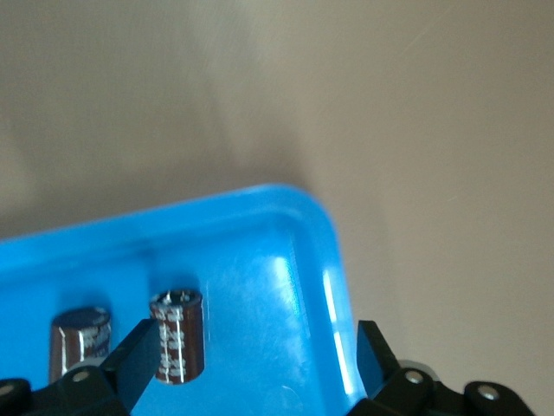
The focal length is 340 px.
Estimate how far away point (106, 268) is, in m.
0.20
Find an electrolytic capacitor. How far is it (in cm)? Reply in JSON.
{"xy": [177, 336], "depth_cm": 17.8}
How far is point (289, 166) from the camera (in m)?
0.21
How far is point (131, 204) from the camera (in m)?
0.20
